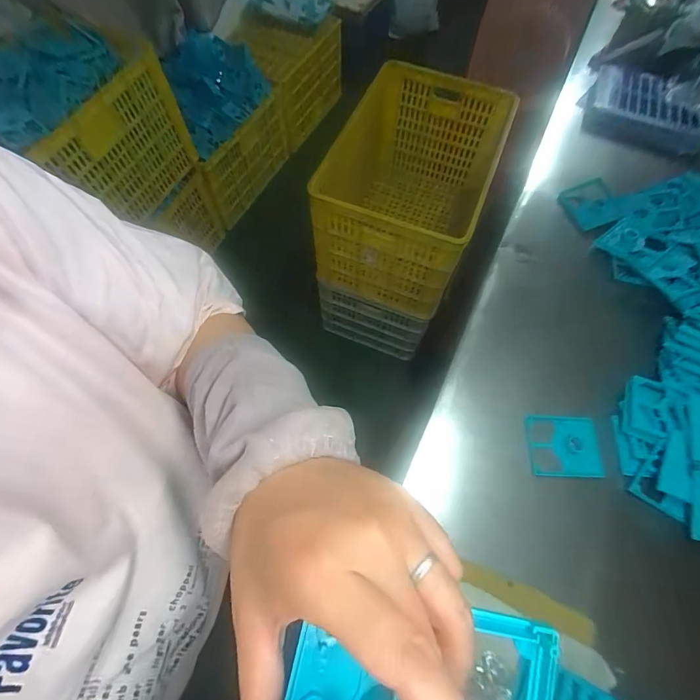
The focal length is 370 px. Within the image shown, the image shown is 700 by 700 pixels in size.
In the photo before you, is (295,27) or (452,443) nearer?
(452,443)

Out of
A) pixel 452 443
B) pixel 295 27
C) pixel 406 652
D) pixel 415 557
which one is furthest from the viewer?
pixel 295 27

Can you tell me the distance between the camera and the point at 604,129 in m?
1.046

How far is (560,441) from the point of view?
2.091 feet

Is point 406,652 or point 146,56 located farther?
point 146,56

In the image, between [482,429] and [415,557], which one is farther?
[482,429]

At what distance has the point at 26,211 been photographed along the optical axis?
19.3cm

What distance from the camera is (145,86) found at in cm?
117.4

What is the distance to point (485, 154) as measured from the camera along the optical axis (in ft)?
4.553

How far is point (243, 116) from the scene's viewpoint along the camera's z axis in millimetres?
1714

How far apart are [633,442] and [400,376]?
3.345ft

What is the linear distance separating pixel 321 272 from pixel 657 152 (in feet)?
3.363

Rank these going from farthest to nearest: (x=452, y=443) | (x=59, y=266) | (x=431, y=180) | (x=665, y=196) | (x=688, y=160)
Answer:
(x=431, y=180) → (x=688, y=160) → (x=665, y=196) → (x=452, y=443) → (x=59, y=266)

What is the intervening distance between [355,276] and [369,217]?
301mm

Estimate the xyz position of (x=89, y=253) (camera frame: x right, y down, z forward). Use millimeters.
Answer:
(-157, -58, 226)

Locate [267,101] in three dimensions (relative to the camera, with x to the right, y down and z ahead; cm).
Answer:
(-43.1, -130.6, 195.1)

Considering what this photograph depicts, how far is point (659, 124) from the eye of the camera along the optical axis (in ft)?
3.187

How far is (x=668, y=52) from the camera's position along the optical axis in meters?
1.105

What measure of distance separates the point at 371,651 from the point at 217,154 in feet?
6.287

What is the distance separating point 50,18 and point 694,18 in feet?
6.075

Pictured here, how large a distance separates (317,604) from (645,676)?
3.242ft

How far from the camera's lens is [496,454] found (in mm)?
650

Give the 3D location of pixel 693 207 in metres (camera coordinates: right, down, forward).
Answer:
(0.760, -0.314, 0.817)
